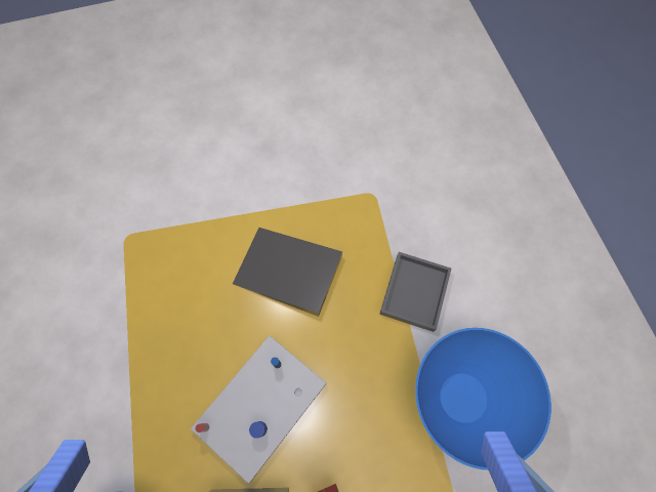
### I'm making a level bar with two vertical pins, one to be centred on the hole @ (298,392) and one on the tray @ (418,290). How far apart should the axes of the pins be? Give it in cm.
~20 cm

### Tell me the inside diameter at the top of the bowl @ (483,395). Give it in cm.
~14 cm

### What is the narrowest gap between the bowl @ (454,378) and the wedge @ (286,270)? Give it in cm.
~14 cm

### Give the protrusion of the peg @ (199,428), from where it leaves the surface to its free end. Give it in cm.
~3 cm

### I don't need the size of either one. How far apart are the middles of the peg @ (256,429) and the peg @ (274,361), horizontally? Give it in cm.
~7 cm

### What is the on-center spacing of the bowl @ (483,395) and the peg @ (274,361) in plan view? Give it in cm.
~23 cm

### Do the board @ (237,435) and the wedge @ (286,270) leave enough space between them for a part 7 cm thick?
No

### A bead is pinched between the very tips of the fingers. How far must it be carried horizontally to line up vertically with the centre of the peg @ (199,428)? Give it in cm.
~12 cm

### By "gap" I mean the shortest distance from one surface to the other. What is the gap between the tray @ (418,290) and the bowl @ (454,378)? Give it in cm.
~4 cm

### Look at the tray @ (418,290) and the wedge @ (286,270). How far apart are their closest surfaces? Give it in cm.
~7 cm

